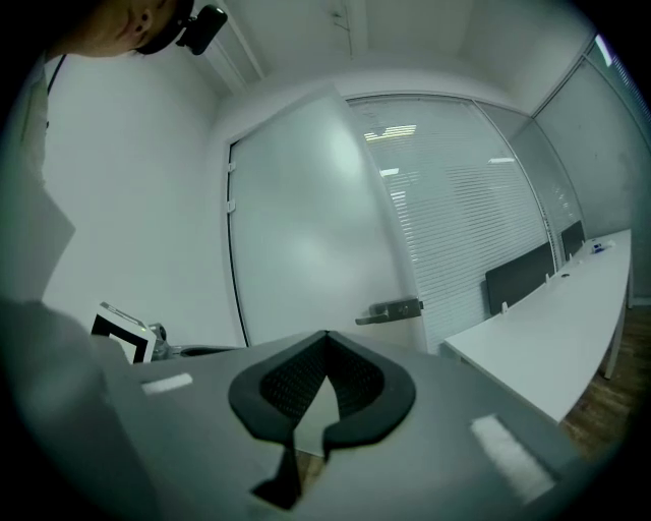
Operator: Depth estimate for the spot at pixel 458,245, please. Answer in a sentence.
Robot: The camera is separated from the spot at pixel 458,245 by 62.0 cm.
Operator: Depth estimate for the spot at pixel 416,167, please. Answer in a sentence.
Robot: The camera is separated from the spot at pixel 416,167 by 69.1 cm.
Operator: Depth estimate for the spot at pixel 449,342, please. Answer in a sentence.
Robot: The camera is separated from the spot at pixel 449,342 by 51.8 cm.
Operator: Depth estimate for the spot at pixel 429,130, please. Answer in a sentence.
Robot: The camera is separated from the spot at pixel 429,130 by 69.9 cm.
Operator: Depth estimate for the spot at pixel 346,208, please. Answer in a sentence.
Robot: The camera is separated from the spot at pixel 346,208 by 72.9 cm.
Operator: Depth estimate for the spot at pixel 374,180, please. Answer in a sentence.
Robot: The camera is separated from the spot at pixel 374,180 by 70.3 cm.
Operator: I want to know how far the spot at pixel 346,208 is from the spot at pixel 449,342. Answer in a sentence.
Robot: The estimated distance from the spot at pixel 449,342 to the spot at pixel 346,208 is 78.4 cm.
